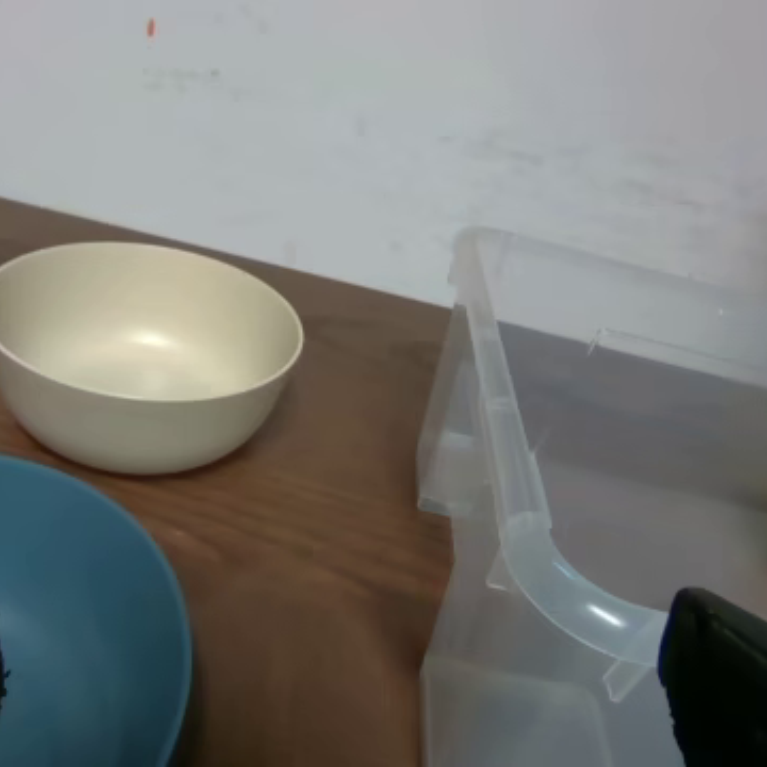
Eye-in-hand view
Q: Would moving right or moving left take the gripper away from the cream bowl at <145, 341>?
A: right
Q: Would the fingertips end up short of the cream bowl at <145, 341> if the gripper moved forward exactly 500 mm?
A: No
